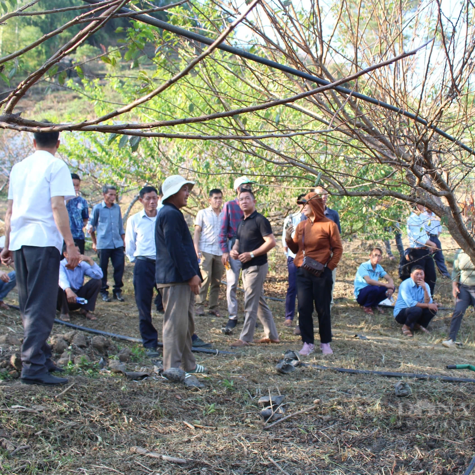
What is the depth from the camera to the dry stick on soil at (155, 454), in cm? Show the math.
Edge pixels: (130, 448), (187, 463)
True span across the view: about 37.0 cm
Apparent span = sqrt((187 - 130)^2 + (463 - 448)^2) = 59 px
Focal length: about 530 px
Depth = focal length * true span / apparent span = 530 * 37.0 / 59 = 332.4 cm
